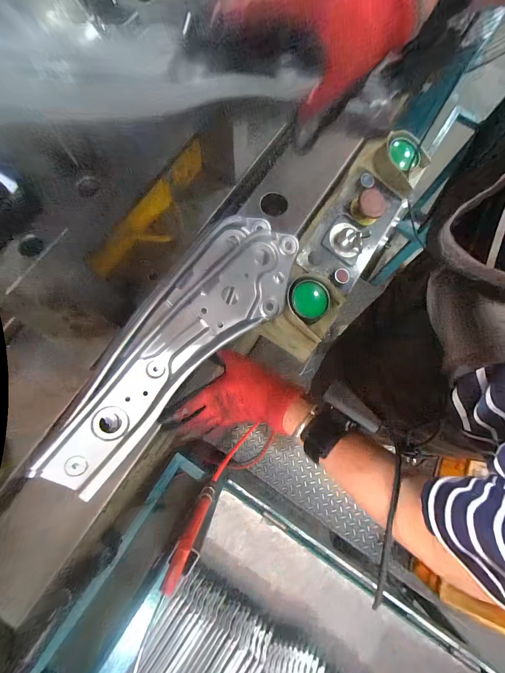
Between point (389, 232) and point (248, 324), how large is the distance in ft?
1.37

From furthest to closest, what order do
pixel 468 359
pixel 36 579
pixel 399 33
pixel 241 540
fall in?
1. pixel 241 540
2. pixel 36 579
3. pixel 399 33
4. pixel 468 359

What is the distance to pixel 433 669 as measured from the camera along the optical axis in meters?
0.72

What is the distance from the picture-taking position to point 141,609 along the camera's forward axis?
878 millimetres

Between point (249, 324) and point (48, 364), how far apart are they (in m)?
0.33

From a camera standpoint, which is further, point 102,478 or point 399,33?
point 102,478

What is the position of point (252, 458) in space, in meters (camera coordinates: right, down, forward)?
(0.001, 0.482, 1.130)

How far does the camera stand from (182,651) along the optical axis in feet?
2.12

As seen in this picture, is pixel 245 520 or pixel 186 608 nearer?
pixel 186 608

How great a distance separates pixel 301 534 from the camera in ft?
2.65

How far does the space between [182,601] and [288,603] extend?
11.04 inches

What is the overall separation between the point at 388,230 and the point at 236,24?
51.2cm

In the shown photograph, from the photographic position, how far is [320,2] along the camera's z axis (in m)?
0.20

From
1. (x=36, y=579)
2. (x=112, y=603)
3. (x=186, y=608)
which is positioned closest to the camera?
(x=36, y=579)

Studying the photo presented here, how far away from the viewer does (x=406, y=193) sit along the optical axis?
1.937 feet

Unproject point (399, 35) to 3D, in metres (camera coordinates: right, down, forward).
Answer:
(0.115, -0.235, 0.224)

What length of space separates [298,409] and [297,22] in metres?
0.34

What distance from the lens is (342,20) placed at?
0.686 ft

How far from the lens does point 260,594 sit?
2.453 ft

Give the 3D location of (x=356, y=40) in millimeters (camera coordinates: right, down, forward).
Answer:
(78, -221, 215)

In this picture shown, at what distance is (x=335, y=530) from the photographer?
3.608ft

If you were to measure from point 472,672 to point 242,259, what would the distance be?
1.15 m

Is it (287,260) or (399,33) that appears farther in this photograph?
(287,260)
